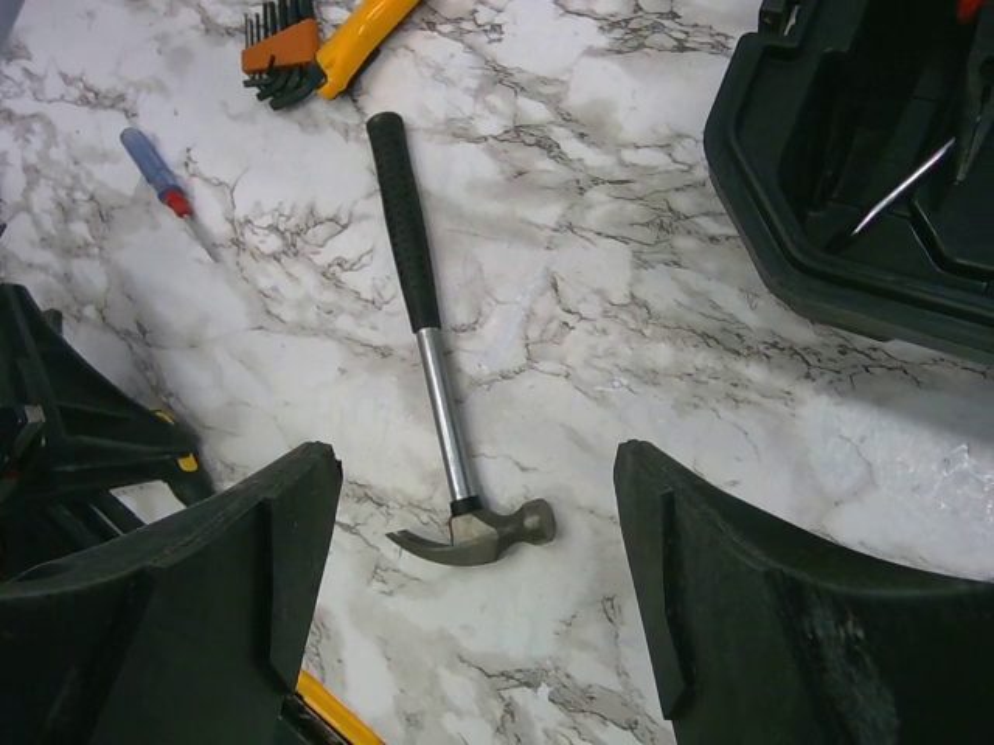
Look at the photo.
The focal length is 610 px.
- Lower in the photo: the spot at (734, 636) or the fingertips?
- The spot at (734, 636).
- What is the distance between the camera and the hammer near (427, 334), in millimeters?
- 308mm.
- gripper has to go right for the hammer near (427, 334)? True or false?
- false
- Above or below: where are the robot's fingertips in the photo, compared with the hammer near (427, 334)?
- Below.
